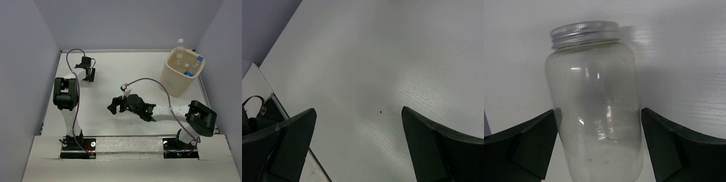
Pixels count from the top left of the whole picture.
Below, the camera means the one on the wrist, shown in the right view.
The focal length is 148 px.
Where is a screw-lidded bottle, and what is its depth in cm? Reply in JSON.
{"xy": [597, 106], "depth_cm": 12.7}
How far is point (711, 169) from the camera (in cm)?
5.5
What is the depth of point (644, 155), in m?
0.170
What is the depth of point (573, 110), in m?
0.128
